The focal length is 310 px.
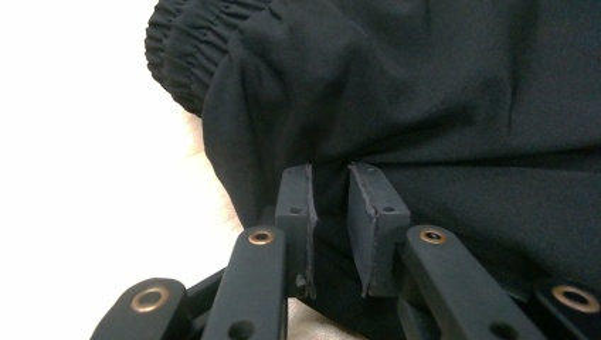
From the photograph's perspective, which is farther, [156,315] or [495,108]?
[495,108]

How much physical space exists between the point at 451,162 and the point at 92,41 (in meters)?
0.210

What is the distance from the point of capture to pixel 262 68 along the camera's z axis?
92mm

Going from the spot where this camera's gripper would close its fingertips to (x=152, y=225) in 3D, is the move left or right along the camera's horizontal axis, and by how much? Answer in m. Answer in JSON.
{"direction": "left", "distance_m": 0.070}

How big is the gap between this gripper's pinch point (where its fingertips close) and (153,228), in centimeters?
7.1

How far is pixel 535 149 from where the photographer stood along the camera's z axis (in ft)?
0.316

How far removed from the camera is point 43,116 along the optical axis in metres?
0.155

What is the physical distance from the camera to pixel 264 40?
9.1cm

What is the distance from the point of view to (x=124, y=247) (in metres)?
0.120

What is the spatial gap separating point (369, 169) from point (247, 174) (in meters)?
0.038

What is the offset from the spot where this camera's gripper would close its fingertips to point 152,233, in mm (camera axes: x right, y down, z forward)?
(-69, 18, 9)

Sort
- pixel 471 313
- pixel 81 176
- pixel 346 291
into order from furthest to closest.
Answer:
pixel 81 176
pixel 346 291
pixel 471 313

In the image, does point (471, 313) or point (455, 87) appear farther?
point (455, 87)

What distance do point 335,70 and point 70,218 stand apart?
123 mm

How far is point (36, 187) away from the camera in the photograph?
0.134 meters

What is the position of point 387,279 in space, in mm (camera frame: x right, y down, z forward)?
(22, 27, 77)

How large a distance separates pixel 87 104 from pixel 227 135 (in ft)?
0.369

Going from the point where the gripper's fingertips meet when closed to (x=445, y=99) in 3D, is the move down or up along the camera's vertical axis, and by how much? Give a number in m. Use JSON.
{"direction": "up", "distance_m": 0.029}

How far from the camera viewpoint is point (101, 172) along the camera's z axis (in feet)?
0.453

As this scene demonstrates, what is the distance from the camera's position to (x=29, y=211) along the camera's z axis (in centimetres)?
12.8

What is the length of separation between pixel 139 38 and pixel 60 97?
5.6 centimetres

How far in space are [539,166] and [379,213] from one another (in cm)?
6.5

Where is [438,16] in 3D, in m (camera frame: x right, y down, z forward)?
(0.043, -0.048, 0.096)

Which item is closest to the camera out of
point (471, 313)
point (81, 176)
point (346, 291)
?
point (471, 313)

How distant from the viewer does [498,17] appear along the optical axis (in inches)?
3.73

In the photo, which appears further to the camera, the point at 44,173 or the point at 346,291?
the point at 44,173

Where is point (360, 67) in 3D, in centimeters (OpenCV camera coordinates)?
(1.7, -3.0, 8.8)
